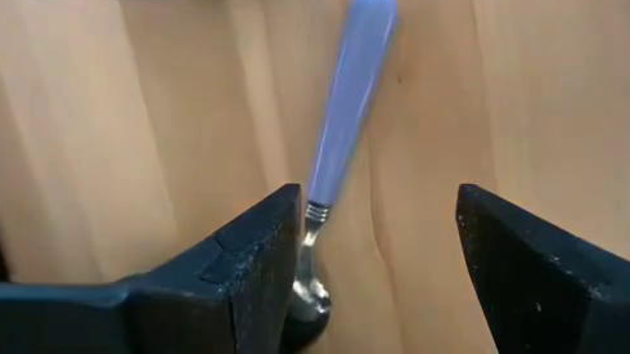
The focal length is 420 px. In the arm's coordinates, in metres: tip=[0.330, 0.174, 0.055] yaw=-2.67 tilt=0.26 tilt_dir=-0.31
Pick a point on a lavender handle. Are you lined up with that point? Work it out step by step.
Lavender handle: pixel (370, 13)
Spot straight below the gripper: (393, 146)
Offset right in the picture ≈ -0.010 m
Offset up in the picture ≈ 0.053 m
Picture right, in the arm's axes = (cos(yaw), sin(yaw)) = (cos(-2.67), sin(-2.67)) = (-0.891, -0.454)
Picture up, in the arm's axes = (-sin(yaw), cos(yaw)) = (0.454, -0.891)
Move = offset right · picture right + offset up · picture up = -0.010 · (-0.891, -0.454) + 0.053 · (0.454, -0.891) = (0.033, -0.043) m
Target = tip + move = (0.330, 0.174) + (0.033, -0.043) = (0.363, 0.131) m
Distance to move = √(0.033² + (-0.043)²) = 0.054 m
Lined up (within 0.02 m)? 0.054 ≥ 0.02, so no
